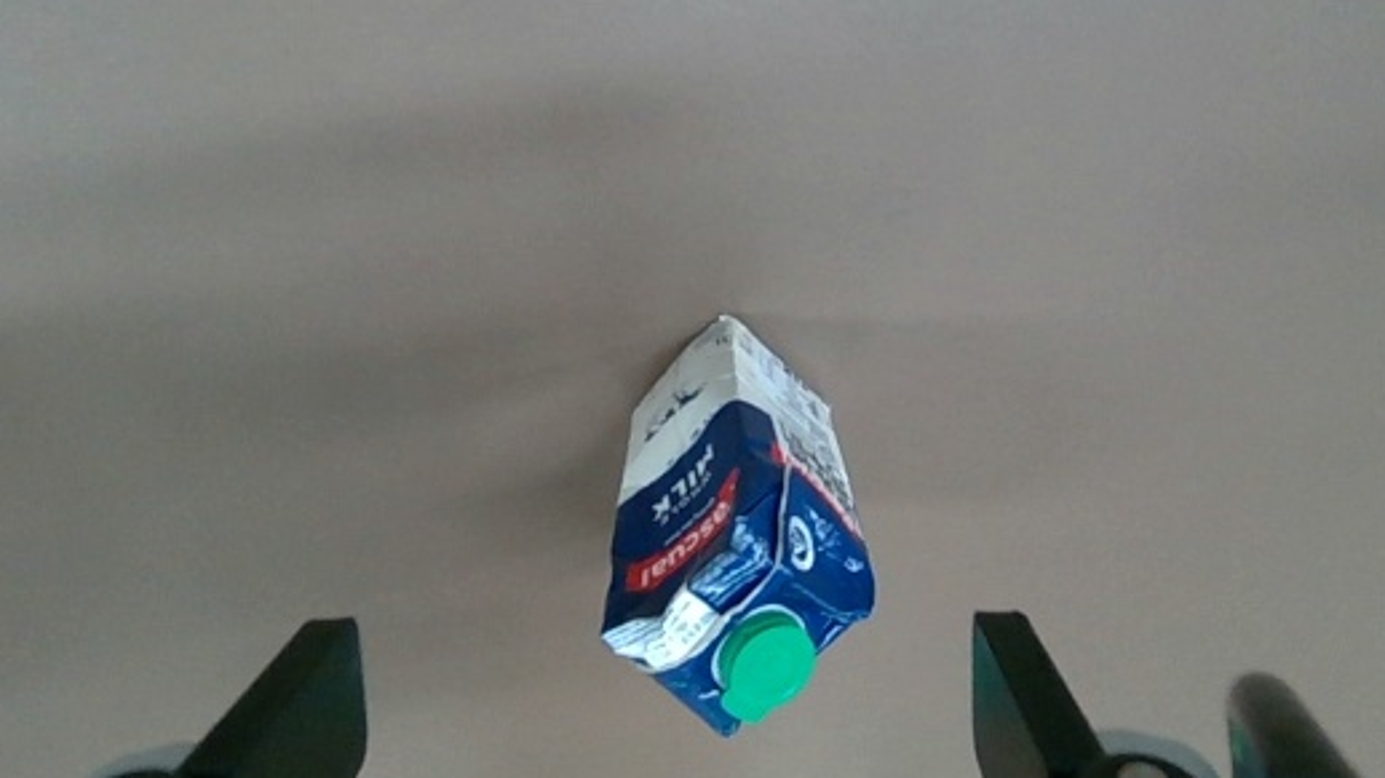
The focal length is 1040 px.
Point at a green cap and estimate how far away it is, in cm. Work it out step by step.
Location: (768, 653)
Edge pixels: (722, 691), (806, 634)
Size in the image = √((806 - 722)² + (691 - 634)²) = 102 px
Actual size ≈ 3.3 cm
Distance = focal length × actual size / size in the image = 1040 × 3.3 / 102 = 33.6 cm
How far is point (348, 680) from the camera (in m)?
0.15
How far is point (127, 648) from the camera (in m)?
0.54
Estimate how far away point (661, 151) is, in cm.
49.6
